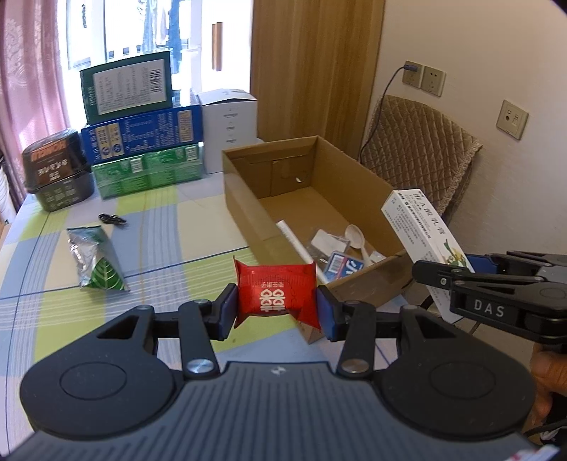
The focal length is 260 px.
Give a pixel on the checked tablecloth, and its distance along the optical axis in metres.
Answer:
(160, 226), 0.488 metres

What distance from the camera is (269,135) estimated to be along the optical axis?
0.844 meters

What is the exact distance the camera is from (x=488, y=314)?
0.111 metres

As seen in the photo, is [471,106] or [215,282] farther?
[471,106]

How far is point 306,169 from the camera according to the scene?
578 mm

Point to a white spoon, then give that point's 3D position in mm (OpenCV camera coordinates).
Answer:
[356,235], at (144, 15, 476)

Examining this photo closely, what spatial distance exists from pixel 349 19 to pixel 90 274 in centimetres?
99.6

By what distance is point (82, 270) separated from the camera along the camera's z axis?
0.341 m

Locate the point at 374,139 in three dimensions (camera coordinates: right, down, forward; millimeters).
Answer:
(349, -317, 879)

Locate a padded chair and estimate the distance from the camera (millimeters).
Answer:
(418, 159), 733 millimeters

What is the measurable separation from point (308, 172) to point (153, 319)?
1.768ft

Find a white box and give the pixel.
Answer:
(230, 127)

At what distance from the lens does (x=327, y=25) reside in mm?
657

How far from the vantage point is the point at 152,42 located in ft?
4.655

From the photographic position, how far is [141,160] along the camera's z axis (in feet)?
1.710

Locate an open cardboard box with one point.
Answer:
(244, 209)

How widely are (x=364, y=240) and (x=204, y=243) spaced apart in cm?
30.1

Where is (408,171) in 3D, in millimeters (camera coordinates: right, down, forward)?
(423, -184, 777)

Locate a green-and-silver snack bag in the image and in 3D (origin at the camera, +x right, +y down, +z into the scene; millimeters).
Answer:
[95,262], at (-294, 57, 351)

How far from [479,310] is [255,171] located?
461 mm

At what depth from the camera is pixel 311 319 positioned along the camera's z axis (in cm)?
13.5

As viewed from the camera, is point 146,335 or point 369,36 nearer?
point 146,335
